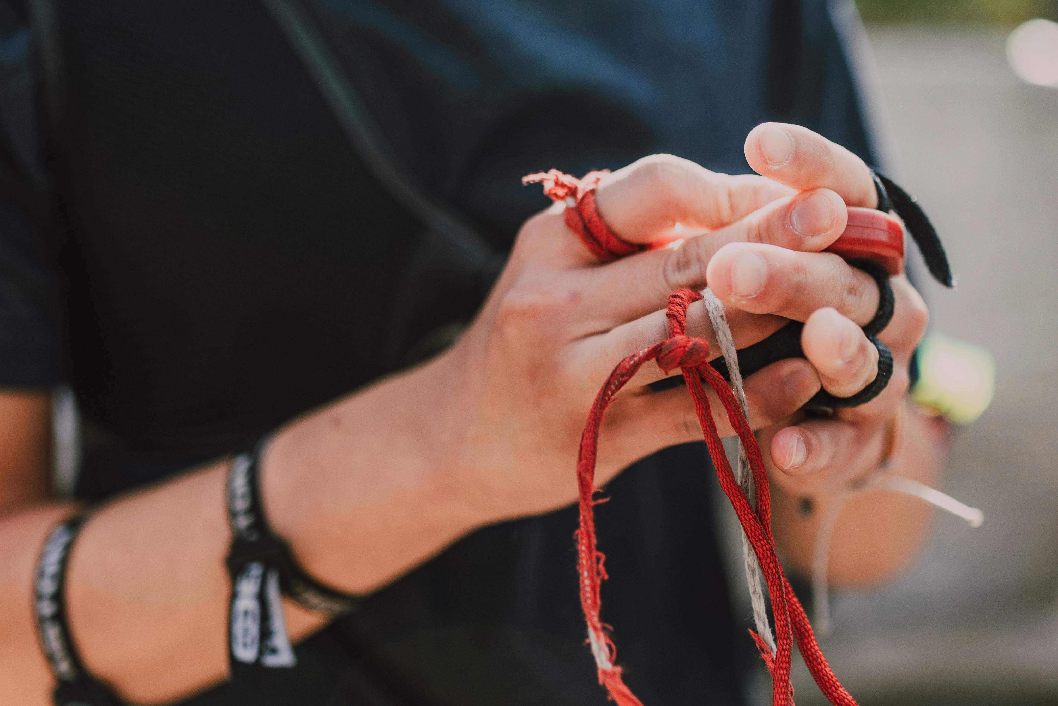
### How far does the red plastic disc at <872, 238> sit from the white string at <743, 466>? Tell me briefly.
Around 0.07 m, point to point.

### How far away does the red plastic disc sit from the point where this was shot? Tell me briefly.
0.23 m, roughly.

